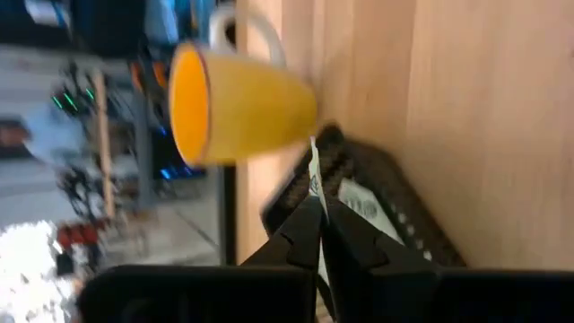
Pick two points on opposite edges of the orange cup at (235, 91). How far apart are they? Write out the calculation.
Actual size ~ 10.3 cm
Opposite edges: (211, 19), (256, 153)
Apparent size = sqrt((256 - 211)**2 + (153 - 19)**2) = 141 px
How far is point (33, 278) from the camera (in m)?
2.723
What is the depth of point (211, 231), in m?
2.714
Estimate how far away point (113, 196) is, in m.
2.620
